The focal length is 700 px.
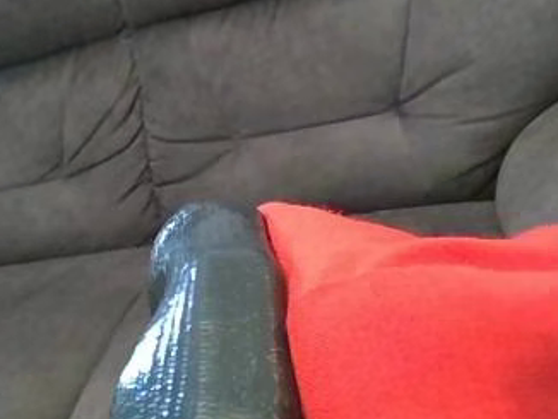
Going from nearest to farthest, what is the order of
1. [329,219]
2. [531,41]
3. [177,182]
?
[329,219] → [531,41] → [177,182]

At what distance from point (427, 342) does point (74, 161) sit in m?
1.024

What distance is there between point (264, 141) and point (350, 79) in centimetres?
14.1

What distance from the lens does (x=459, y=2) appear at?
845 millimetres

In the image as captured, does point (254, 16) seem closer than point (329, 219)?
No

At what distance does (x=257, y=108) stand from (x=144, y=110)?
18.2 cm

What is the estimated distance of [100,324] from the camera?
2.727ft

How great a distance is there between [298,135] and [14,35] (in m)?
0.466

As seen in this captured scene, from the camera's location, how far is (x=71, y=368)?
77.2 centimetres

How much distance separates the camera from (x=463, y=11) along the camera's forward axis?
33.29 inches

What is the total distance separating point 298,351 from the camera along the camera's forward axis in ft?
0.202

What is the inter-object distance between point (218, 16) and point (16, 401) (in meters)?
0.556

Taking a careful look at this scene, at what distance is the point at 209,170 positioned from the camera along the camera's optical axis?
3.190 feet

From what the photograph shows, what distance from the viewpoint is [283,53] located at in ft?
2.989

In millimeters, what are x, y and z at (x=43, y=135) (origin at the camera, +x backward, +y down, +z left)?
(-1030, -113, 361)

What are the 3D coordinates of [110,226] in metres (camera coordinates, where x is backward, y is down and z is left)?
(-1.024, 0.025, 0.255)

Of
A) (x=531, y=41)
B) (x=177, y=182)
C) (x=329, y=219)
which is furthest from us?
(x=177, y=182)

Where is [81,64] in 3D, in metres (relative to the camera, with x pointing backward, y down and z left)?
(-1.018, -0.221, 0.300)

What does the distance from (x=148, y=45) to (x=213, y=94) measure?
5.20 inches

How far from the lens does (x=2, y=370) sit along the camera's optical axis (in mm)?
788

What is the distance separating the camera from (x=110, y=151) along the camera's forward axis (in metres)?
1.016

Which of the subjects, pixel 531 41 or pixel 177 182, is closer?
pixel 531 41
